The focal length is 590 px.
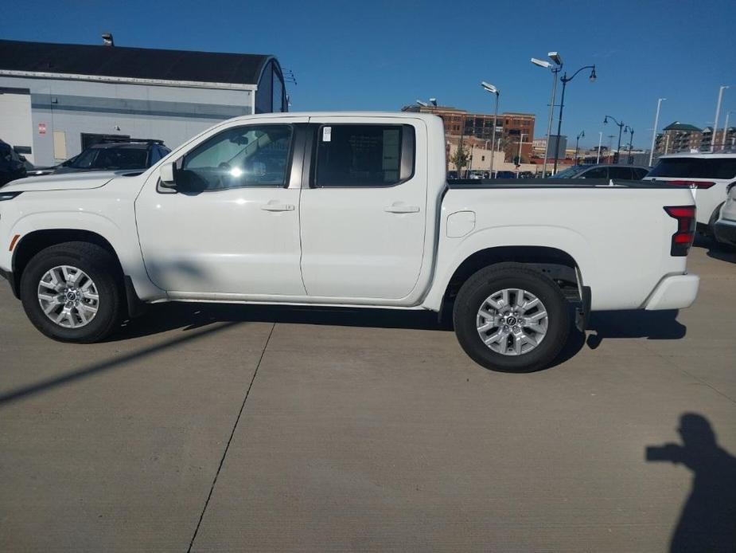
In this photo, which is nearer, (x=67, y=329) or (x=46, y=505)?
(x=46, y=505)

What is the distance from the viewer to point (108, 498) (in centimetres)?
295

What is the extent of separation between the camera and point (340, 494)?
10.0 feet

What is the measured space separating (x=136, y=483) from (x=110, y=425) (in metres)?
0.73

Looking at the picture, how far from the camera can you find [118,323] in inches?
199

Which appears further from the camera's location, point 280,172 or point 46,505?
point 280,172

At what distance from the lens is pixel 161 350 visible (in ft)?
16.4

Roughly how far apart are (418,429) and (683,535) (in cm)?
153

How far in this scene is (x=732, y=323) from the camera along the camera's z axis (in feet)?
21.4

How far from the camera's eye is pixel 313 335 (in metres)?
5.52

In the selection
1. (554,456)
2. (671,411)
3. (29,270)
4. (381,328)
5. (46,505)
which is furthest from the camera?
(381,328)

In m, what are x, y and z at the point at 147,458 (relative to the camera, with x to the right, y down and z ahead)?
(-1.23, 1.02, 3.31)

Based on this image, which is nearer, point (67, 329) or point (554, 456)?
point (554, 456)

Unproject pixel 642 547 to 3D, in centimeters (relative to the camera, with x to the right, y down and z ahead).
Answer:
(125, 123, 271)

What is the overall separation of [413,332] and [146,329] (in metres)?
2.52

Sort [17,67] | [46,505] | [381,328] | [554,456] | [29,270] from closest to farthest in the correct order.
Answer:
1. [46,505]
2. [554,456]
3. [29,270]
4. [381,328]
5. [17,67]

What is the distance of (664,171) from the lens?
12.2m

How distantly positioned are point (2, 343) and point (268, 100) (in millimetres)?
27801

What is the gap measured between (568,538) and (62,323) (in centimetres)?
425

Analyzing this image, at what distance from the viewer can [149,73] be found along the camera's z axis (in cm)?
2602

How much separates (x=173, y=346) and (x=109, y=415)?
4.41 feet

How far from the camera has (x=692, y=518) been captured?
2.93 meters

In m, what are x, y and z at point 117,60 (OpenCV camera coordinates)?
(-11.58, -9.98, 27.36)
